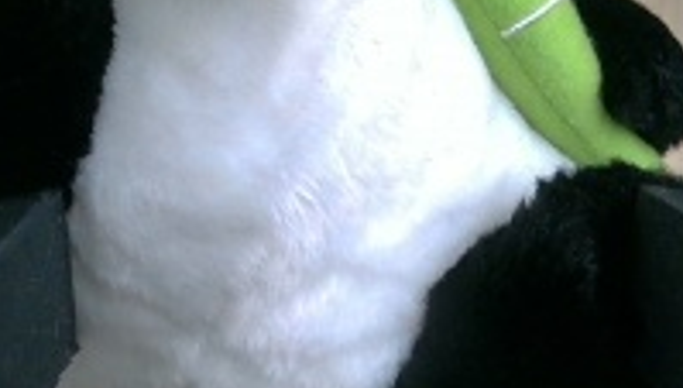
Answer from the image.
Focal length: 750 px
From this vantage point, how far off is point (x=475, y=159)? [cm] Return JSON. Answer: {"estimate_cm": 10.7}
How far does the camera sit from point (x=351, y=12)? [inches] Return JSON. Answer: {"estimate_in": 3.8}
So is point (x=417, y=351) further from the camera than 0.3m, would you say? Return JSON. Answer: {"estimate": false}
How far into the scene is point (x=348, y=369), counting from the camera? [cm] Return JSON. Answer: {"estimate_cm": 10.7}
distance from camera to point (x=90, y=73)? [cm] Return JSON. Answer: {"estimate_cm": 8.8}
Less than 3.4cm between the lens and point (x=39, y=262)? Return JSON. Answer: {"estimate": false}
